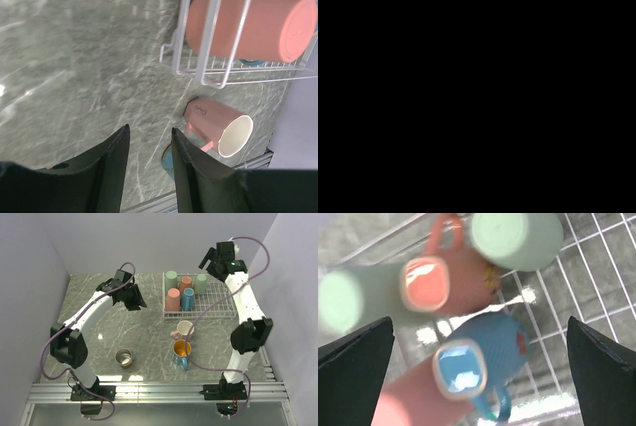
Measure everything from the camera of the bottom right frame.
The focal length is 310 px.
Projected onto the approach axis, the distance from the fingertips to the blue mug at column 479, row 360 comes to 0.042 m.
